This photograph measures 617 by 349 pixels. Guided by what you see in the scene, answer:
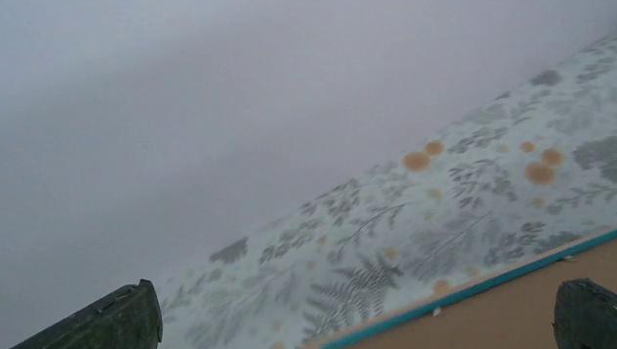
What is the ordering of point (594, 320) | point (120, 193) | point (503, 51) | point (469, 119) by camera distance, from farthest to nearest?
point (469, 119) > point (503, 51) > point (120, 193) > point (594, 320)

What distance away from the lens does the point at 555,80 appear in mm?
703

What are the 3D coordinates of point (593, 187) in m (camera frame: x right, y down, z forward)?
(0.399, 0.019, 0.559)

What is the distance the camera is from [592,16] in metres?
0.69

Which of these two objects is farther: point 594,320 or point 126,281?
point 126,281

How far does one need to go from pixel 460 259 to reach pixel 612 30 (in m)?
0.58

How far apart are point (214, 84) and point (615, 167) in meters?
0.56

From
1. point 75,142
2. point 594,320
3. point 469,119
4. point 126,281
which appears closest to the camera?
point 594,320

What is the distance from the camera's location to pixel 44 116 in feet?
1.30

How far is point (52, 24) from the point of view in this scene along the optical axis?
353 millimetres

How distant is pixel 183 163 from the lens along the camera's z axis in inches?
19.76

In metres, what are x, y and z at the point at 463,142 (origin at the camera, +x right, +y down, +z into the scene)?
(0.249, -0.051, 0.659)

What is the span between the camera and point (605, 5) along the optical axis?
687mm

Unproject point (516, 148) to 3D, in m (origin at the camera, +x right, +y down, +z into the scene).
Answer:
(0.322, -0.040, 0.629)

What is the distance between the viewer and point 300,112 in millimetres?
530

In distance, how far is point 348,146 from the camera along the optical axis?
0.61 m

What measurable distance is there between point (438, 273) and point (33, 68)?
0.48 m

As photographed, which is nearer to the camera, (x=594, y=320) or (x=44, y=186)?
(x=594, y=320)

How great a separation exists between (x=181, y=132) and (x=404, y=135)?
1.124 ft

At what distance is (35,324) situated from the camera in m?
0.56

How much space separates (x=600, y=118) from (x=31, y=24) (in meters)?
0.74

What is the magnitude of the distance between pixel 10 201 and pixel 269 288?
300 mm
